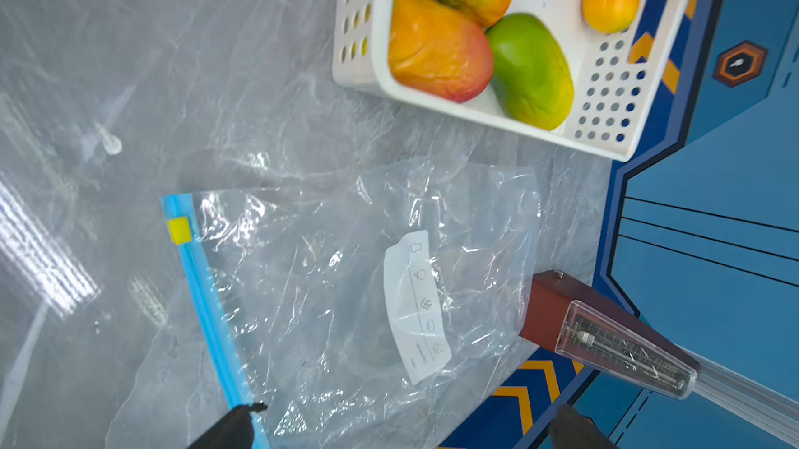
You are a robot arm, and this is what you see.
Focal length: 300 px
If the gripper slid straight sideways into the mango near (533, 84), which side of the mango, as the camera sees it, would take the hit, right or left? left
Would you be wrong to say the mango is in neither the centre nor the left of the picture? no
